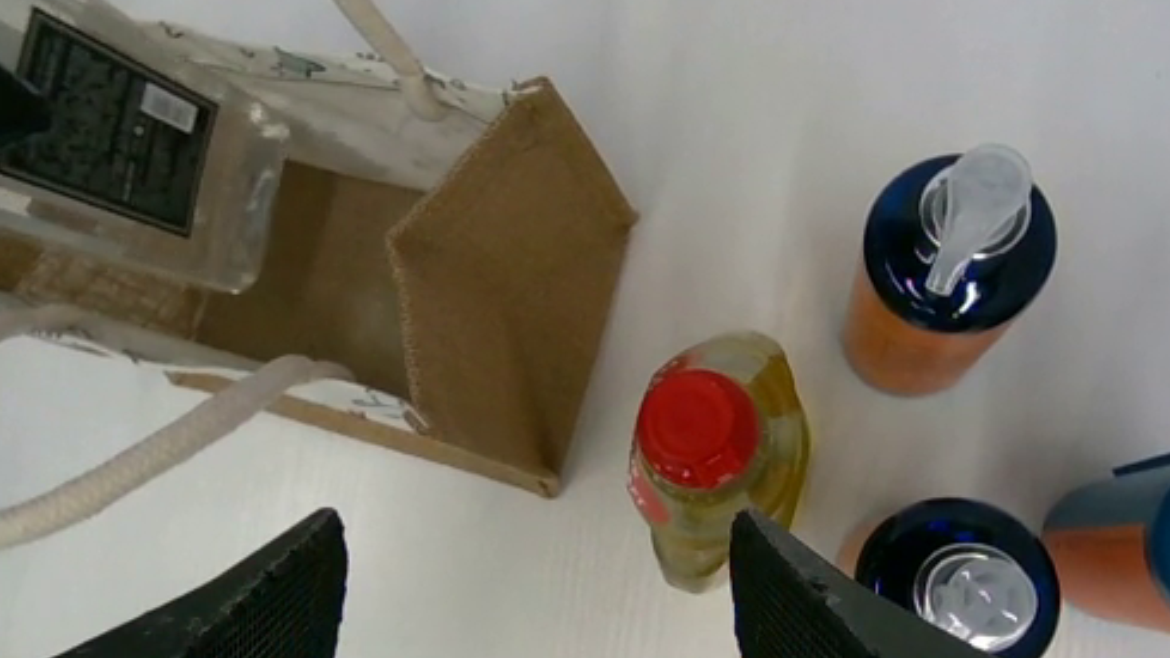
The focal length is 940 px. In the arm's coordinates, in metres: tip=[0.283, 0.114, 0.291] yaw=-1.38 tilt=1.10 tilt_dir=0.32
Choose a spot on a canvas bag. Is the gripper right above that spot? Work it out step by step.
Canvas bag: at (474, 209)
Where the gripper would land: (654, 558)
Gap right in the picture: about -0.060 m
Gap up in the picture: about 0.118 m
Picture right, in the arm's axes = (cos(yaw), sin(yaw)) = (cos(-1.38), sin(-1.38)) = (0.190, -0.982)
Picture up, in the arm's axes = (-sin(yaw), cos(yaw)) = (0.982, 0.190)
Move = gap right * picture right + gap up * picture up = -0.060 * (0.190, -0.982) + 0.118 * (0.982, 0.190) = (0.104, 0.081) m
New position = tip + move = (0.283, 0.114) + (0.104, 0.081) = (0.387, 0.195) m
Distance to move = sqrt(0.104^2 + 0.081^2) = 0.132 m
Lined up (within 0.02 m)? 0.132 >= 0.02, so no
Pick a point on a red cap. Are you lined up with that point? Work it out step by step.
Red cap: at (697, 422)
Where the gripper would land: (654, 558)
Gap right in the picture: about 0.020 m
Gap up in the picture: about 0.029 m
Picture right, in the arm's axes = (cos(yaw), sin(yaw)) = (cos(-1.38), sin(-1.38)) = (0.190, -0.982)
Picture up, in the arm's axes = (-sin(yaw), cos(yaw)) = (0.982, 0.190)
Move = gap right * picture right + gap up * picture up = 0.020 * (0.190, -0.982) + 0.029 * (0.982, 0.190) = (0.032, -0.014) m
New position = tip + move = (0.283, 0.114) + (0.032, -0.014) = (0.315, 0.100) m
Distance to move = sqrt(0.032^2 + (-0.014)^2) = 0.035 m
Lined up (within 0.02 m)? 0.035 >= 0.02, so no
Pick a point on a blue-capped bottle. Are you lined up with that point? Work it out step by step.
Blue-capped bottle: at (958, 250)
Where the gripper would land: (654, 558)
Gap right in the picture: about 0.086 m
Gap up in the picture: about 0.076 m
Picture right, in the arm's axes = (cos(yaw), sin(yaw)) = (cos(-1.38), sin(-1.38)) = (0.190, -0.982)
Picture up, in the arm's axes = (-sin(yaw), cos(yaw)) = (0.982, 0.190)
Move = gap right * picture right + gap up * picture up = 0.086 * (0.190, -0.982) + 0.076 * (0.982, 0.190) = (0.091, -0.070) m
New position = tip + move = (0.283, 0.114) + (0.091, -0.070) = (0.374, 0.044) m
Distance to move = sqrt(0.091^2 + (-0.070)^2) = 0.115 m
Lined up (within 0.02 m)? 0.115 >= 0.02, so no
